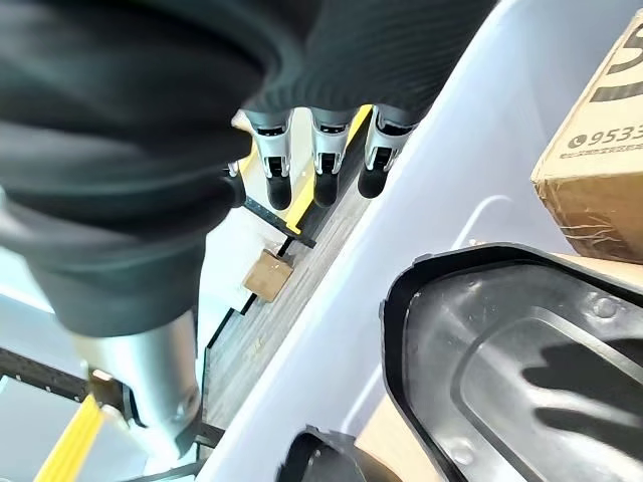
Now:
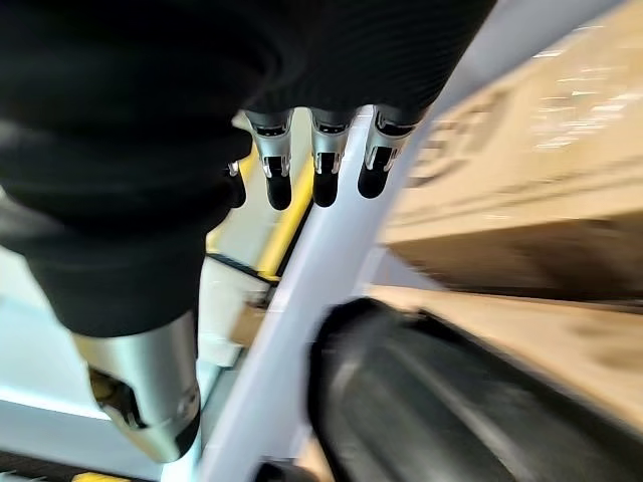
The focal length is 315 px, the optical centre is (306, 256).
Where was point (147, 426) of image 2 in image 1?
on the gripper
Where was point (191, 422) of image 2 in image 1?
on the gripper
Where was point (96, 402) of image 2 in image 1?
on the gripper
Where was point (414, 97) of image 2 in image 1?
on the gripper
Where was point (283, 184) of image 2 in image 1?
on the gripper
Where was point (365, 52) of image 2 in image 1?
on the gripper
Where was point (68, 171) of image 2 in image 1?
on the gripper
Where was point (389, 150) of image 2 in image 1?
on the gripper
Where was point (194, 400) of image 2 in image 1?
on the gripper
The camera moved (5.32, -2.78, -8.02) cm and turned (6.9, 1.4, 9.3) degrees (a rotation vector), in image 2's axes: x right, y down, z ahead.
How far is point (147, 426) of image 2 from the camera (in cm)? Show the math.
Match in image 1: it moves with the camera, so can't triangulate
Estimated depth ≈ 7.7 cm
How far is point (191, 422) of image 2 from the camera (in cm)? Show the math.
Match in image 1: it moves with the camera, so can't triangulate
Estimated depth ≈ 8.5 cm
